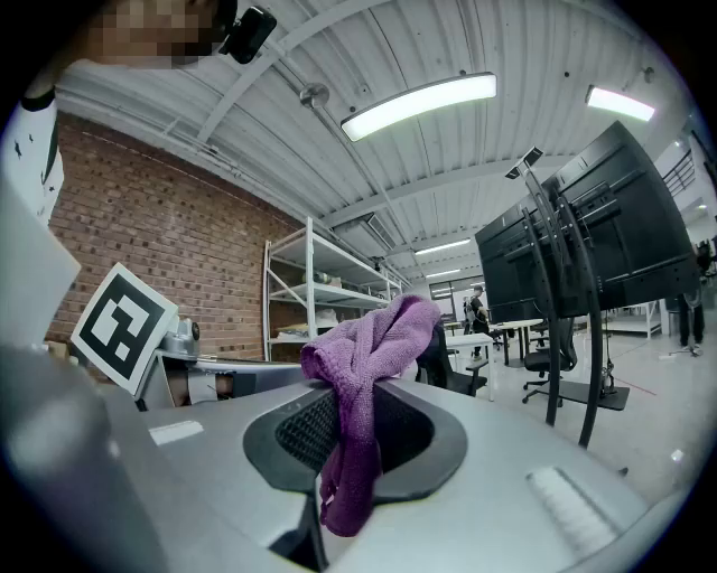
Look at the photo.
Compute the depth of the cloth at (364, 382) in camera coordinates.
9.4 cm.
